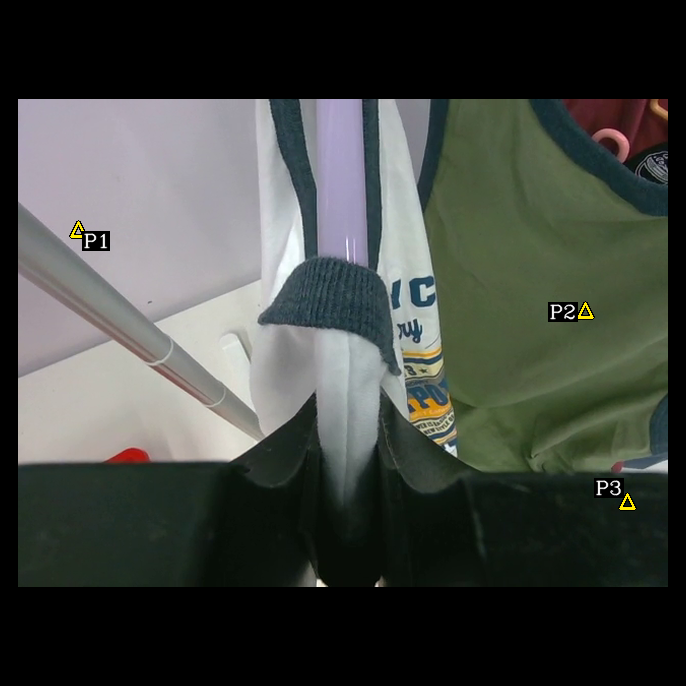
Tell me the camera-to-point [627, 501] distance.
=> Approximately 0.032 m.
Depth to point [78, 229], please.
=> That's 0.471 m.
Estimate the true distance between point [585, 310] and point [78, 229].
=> About 0.543 m apart.
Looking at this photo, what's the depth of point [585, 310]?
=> Around 0.292 m.
